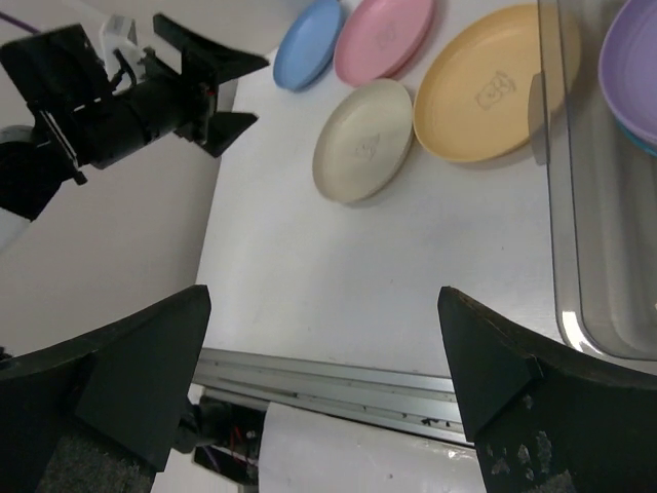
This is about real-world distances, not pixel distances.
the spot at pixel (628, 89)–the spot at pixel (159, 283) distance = 0.895m.
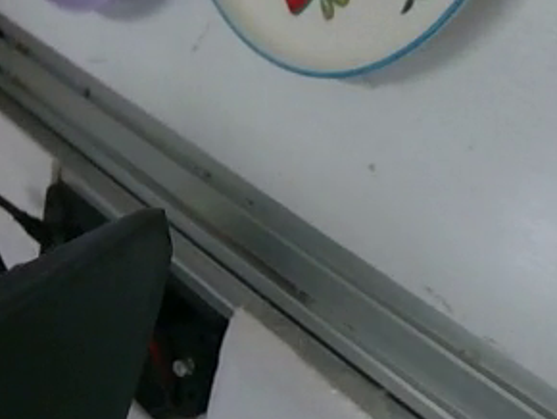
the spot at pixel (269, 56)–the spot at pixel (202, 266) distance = 0.149m.
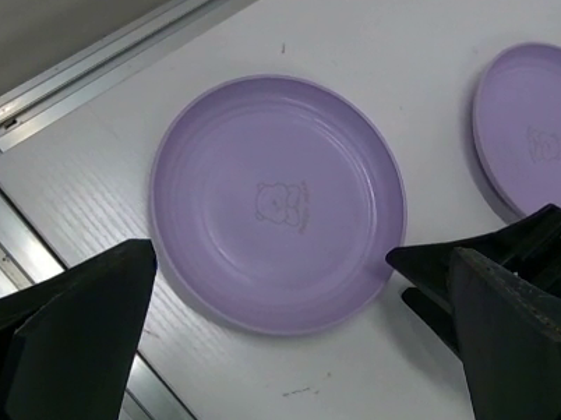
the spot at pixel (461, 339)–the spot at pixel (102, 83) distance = 0.366m.
